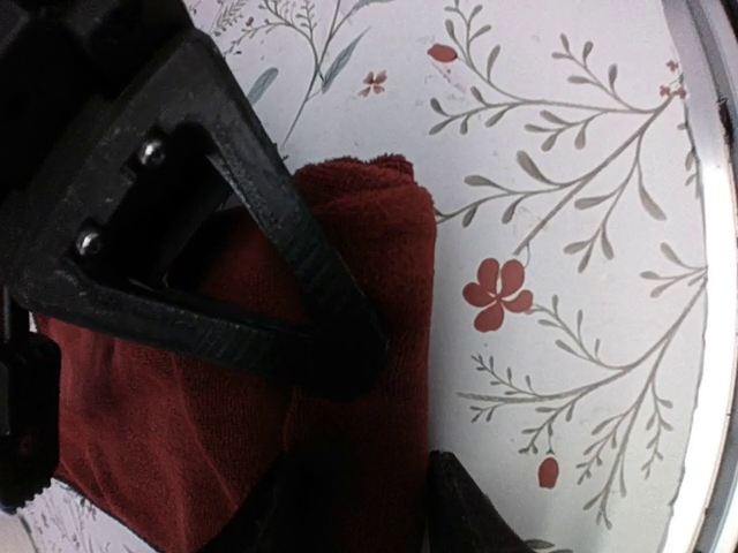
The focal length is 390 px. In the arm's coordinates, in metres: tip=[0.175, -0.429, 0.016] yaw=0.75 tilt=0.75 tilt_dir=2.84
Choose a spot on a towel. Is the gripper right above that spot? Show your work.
Towel: at (170, 437)
Spot straight below the gripper: (366, 469)
Offset right in the picture ≈ -0.080 m
Offset up in the picture ≈ -0.004 m
Picture right, in the arm's axes = (cos(yaw), sin(yaw)) = (cos(0.75), sin(0.75)) = (0.732, 0.682)
Picture up, in the arm's axes = (-sin(yaw), cos(yaw)) = (-0.682, 0.732)
Move = offset right · picture right + offset up · picture up = -0.080 · (0.732, 0.682) + (-0.004) · (-0.682, 0.732) = (-0.056, -0.057) m
Target = tip + move = (0.175, -0.429) + (-0.056, -0.057) = (0.119, -0.486) m
Distance to move = √((-0.056)² + (-0.057)²) = 0.080 m
Lined up (within 0.02 m)? 0.080 ≥ 0.02, so no
